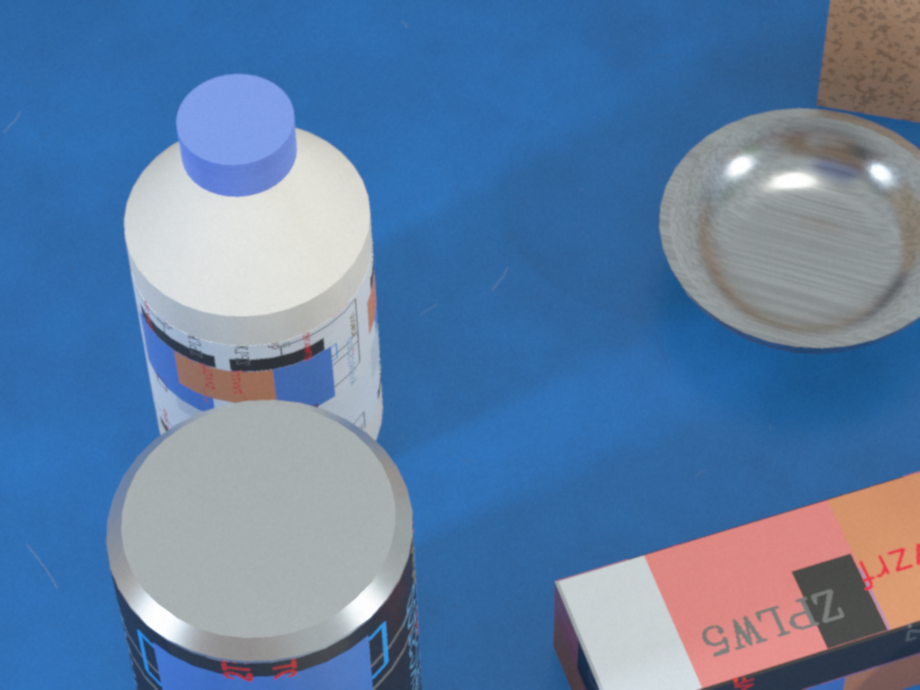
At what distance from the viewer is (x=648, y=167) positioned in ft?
2.986

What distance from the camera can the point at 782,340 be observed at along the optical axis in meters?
0.844

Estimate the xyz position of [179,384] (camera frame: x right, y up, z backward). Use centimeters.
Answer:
(-7.6, -1.1, -80.3)

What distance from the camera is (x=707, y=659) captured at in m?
0.769

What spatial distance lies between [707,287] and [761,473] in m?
0.062

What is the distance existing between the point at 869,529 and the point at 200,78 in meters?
0.274

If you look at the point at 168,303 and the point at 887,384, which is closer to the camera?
the point at 168,303

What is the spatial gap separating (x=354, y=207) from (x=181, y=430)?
89 mm

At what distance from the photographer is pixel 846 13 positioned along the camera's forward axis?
0.885 metres

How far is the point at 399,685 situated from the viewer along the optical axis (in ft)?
2.430

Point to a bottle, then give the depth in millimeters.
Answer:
[253,262], 761 millimeters

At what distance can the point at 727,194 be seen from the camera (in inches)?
35.16

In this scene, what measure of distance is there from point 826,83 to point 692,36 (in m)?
0.051

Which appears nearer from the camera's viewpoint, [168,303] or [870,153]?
[168,303]

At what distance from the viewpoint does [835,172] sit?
89.7 centimetres

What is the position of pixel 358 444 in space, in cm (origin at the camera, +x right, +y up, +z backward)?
(-2.5, -2.4, -72.1)

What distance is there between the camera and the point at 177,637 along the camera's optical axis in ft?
2.277

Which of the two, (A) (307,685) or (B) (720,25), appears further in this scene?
(B) (720,25)
